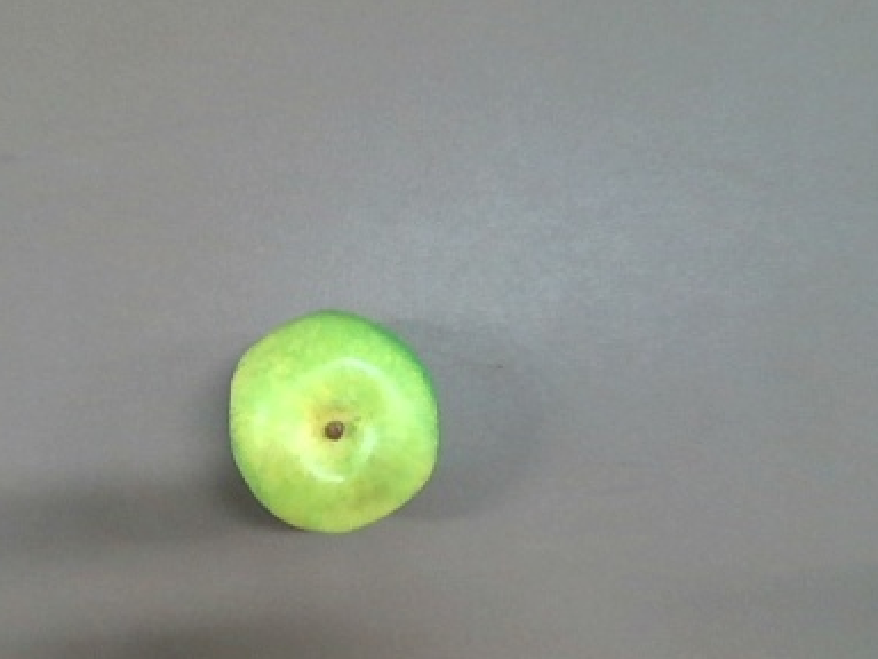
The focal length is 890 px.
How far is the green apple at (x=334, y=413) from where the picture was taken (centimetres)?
Roughly 29.8 centimetres from the viewpoint.
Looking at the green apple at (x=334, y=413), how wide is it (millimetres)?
It's about 72 millimetres across.
